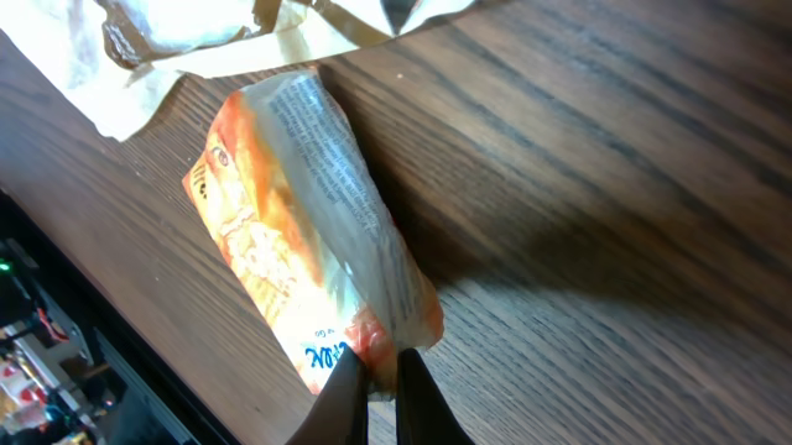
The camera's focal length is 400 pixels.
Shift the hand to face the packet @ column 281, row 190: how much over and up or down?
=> Left 0.9 inches, then up 1.6 inches
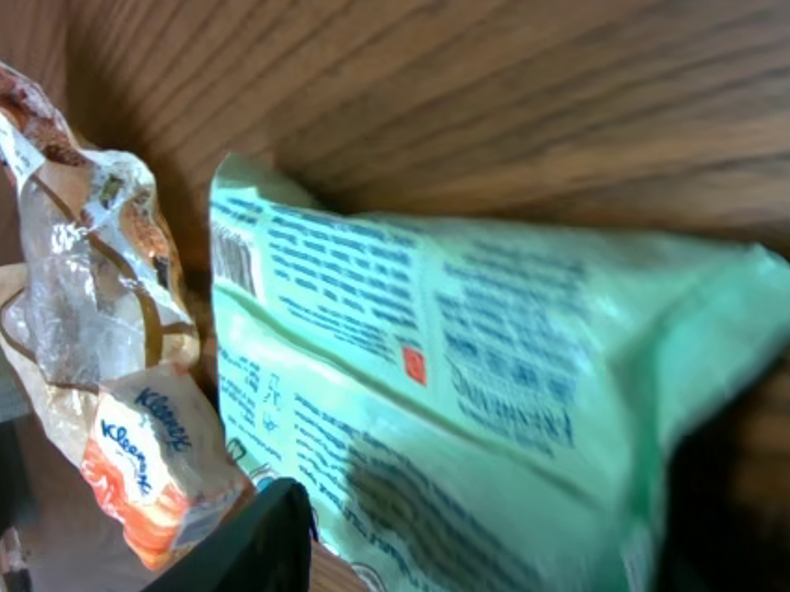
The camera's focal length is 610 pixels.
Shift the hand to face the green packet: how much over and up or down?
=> Left 0.0 inches, then up 1.1 inches
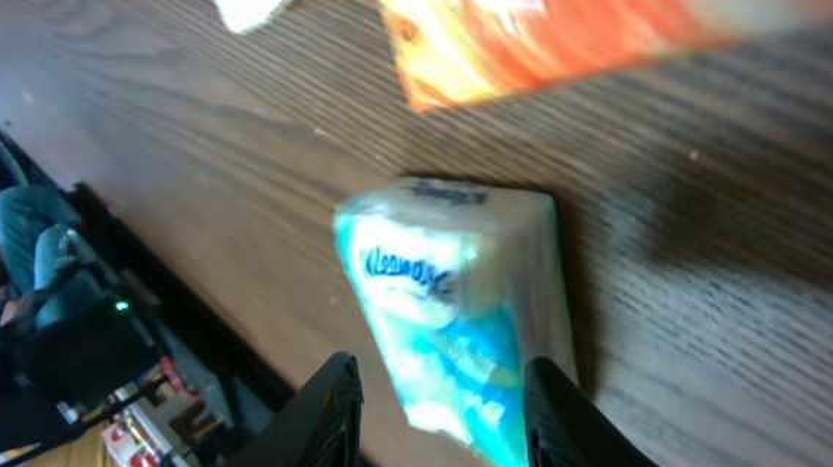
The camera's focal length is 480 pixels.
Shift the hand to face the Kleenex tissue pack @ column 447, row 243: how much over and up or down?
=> Left 0.1 inches, then up 0.9 inches
